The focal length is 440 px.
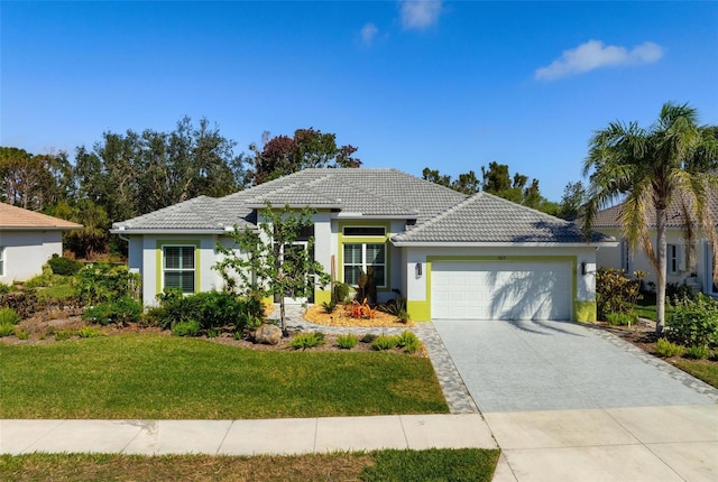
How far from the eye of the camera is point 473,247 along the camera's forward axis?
49.3ft

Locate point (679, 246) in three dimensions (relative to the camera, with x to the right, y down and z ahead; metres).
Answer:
(14.54, 0.23, 19.94)

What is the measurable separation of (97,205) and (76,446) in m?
39.5

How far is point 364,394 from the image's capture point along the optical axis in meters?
8.51

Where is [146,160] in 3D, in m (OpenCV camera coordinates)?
(-20.77, -7.84, 42.91)

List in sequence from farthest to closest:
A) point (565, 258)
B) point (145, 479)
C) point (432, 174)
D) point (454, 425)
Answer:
point (432, 174)
point (565, 258)
point (454, 425)
point (145, 479)

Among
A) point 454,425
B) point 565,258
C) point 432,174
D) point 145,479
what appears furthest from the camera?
point 432,174

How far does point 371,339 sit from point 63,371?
727 cm

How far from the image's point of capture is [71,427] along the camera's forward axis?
723 cm

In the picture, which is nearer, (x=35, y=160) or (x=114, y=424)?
(x=114, y=424)

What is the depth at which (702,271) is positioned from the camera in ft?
62.4

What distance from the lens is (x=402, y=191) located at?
21.5 meters

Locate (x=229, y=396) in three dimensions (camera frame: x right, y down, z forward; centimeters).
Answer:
(-248, 297, 840)

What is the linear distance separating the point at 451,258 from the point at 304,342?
6347 millimetres

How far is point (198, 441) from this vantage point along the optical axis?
6.71 meters

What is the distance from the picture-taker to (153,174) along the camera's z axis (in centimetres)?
4184

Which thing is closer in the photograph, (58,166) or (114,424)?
(114,424)

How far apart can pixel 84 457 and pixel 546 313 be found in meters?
14.0

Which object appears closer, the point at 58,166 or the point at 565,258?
the point at 565,258

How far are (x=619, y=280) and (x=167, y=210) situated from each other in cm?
1681

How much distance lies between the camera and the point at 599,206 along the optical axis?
1330 centimetres

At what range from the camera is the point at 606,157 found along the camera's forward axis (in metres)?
12.6

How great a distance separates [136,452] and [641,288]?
71.9ft
